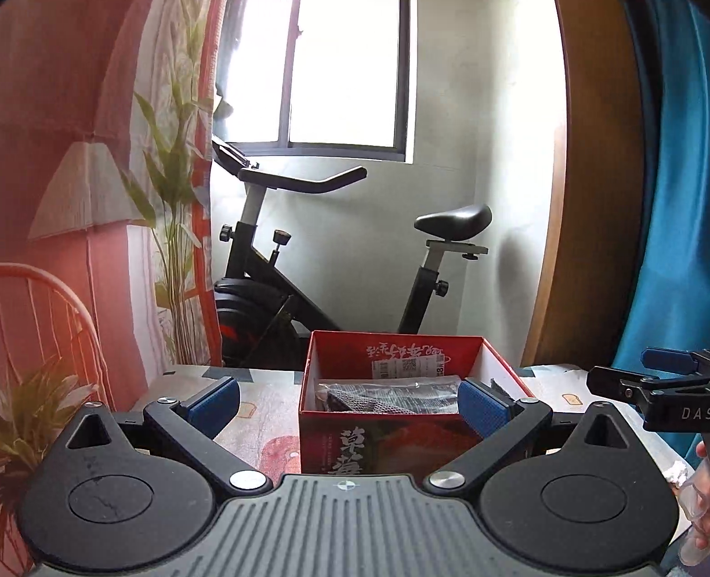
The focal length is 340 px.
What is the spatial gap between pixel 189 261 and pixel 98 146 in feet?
1.35

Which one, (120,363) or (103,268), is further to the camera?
(120,363)

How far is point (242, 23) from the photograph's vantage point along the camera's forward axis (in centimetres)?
115.7

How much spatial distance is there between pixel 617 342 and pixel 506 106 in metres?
0.84

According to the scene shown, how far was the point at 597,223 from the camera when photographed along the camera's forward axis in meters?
0.69

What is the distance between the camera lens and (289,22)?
1141mm

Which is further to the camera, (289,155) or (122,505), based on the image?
(289,155)

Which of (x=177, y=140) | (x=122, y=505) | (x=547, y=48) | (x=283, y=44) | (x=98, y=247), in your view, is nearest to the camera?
(x=122, y=505)

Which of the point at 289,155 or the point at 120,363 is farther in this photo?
the point at 289,155

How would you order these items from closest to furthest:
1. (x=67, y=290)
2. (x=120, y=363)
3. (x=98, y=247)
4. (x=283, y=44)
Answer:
(x=67, y=290), (x=98, y=247), (x=120, y=363), (x=283, y=44)

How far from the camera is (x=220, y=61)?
120.8cm

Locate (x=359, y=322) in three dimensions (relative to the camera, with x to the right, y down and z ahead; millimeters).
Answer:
(19, 140, 1384)

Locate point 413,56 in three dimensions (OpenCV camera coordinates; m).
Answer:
(0.243, -0.959, 1.145)

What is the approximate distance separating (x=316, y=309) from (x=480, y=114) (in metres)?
1.00

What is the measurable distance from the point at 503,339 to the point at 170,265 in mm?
964

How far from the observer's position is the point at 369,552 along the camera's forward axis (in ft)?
0.13

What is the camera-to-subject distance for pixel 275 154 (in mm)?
1289

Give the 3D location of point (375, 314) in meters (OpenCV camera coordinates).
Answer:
(0.082, 0.108, 1.379)

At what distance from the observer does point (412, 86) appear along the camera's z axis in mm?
1188

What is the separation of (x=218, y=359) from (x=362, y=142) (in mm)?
1036

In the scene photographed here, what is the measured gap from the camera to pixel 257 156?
4.016 ft

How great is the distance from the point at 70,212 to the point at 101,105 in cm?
16.3

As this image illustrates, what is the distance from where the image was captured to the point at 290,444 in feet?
1.52
